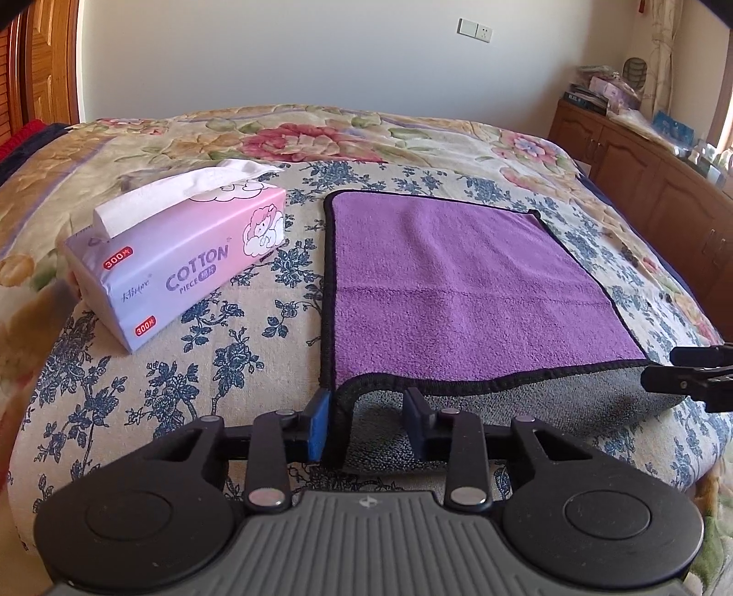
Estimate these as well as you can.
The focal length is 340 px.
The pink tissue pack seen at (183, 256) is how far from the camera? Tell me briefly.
The pink tissue pack seen at (183, 256) sits 18.1 centimeters from the camera.

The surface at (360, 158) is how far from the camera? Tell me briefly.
The surface at (360, 158) sits 54.5 centimeters from the camera.

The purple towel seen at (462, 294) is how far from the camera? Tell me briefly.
The purple towel seen at (462, 294) sits 25.7 centimeters from the camera.

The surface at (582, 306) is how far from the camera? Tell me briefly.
The surface at (582, 306) sits 27.9 centimeters from the camera.

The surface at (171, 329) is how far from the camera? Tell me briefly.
The surface at (171, 329) sits 19.5 centimeters from the camera.

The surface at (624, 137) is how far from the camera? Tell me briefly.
The surface at (624, 137) sits 101.8 centimeters from the camera.

